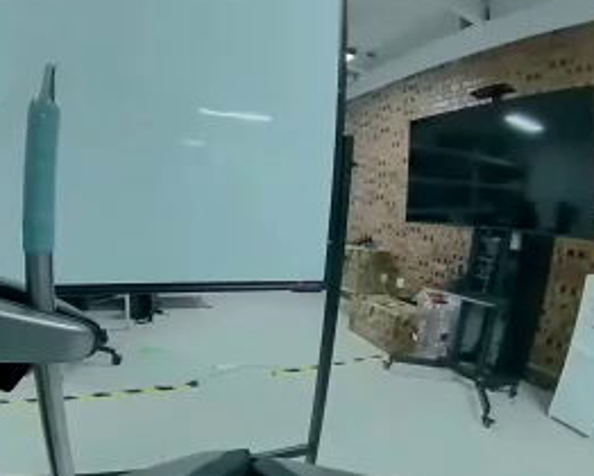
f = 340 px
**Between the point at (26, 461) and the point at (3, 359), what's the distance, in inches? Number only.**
52.6

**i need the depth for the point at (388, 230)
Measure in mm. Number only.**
3464

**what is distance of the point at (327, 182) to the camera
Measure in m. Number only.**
0.702

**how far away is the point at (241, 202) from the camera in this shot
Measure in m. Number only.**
0.624

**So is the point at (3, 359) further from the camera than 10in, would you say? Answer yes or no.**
No

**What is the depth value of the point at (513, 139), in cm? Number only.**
165.3

